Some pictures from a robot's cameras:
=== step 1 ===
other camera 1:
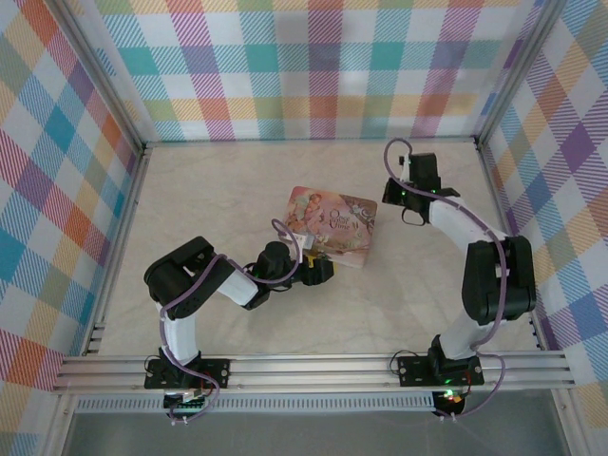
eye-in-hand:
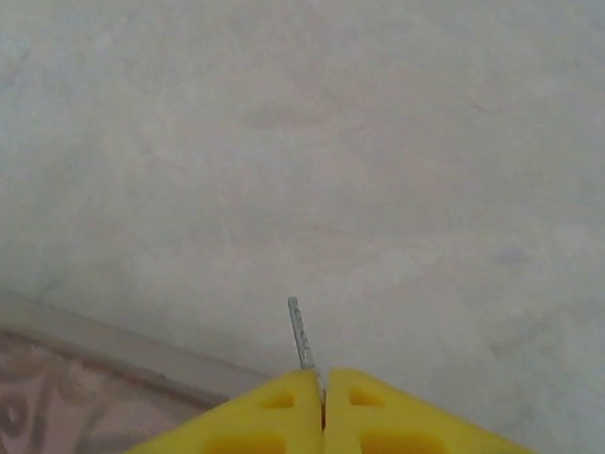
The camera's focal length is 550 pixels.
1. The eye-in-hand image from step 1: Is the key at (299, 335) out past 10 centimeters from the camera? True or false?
True
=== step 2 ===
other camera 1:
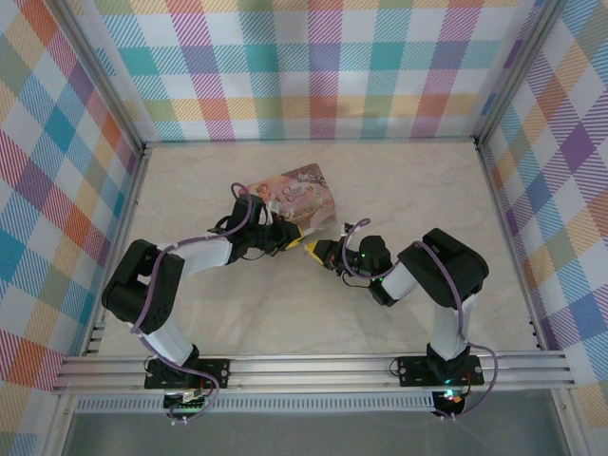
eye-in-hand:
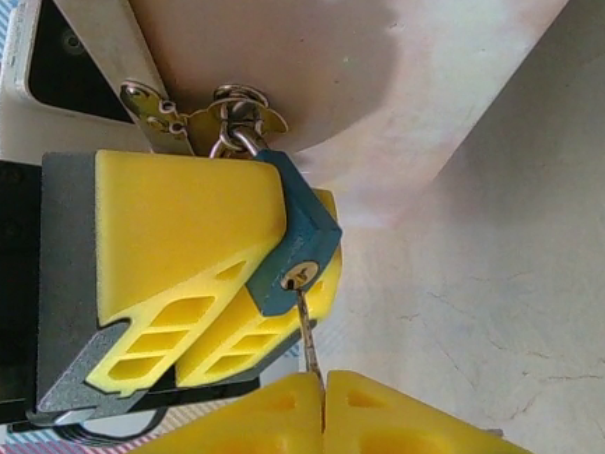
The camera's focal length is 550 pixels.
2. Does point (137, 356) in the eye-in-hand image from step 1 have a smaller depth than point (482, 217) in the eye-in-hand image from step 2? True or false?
False
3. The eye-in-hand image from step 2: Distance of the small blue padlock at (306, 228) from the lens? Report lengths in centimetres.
About 10.2 centimeters
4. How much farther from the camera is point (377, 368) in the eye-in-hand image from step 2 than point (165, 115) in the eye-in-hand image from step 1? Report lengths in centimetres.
6.8 centimeters
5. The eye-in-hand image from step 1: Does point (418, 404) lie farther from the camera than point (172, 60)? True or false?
False
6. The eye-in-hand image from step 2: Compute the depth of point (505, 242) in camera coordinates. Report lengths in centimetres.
About 19.2 centimeters
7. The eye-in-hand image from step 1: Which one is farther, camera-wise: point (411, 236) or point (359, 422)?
Point (411, 236)
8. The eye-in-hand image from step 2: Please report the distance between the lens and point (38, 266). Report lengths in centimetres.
About 14.4 centimeters
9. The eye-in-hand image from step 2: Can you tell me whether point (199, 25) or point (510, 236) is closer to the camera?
Point (199, 25)
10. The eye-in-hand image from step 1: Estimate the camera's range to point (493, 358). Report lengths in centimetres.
About 19.8 centimeters
